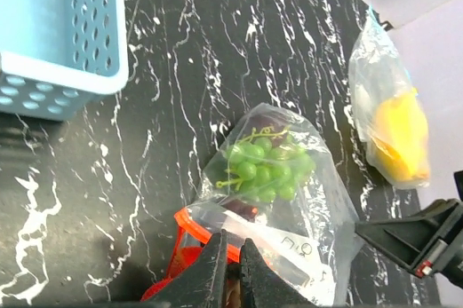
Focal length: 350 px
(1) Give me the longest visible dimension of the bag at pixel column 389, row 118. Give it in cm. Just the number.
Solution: 27.0
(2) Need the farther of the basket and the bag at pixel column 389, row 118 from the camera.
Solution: bag
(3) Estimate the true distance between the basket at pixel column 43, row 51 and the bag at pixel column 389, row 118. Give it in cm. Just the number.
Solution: 50.1
